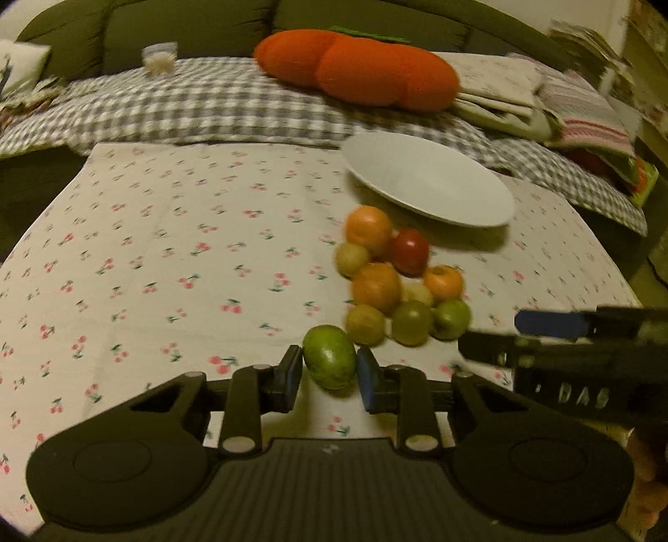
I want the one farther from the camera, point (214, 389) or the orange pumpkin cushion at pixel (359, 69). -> the orange pumpkin cushion at pixel (359, 69)
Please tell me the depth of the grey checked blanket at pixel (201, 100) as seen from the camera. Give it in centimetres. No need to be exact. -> about 36 cm
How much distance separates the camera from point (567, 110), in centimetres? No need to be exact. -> about 49 cm
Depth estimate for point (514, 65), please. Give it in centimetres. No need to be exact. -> about 52 cm
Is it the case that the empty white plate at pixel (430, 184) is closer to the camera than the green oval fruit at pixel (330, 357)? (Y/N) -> N
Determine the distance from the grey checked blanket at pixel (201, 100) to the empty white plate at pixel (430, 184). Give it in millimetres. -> about 343 mm
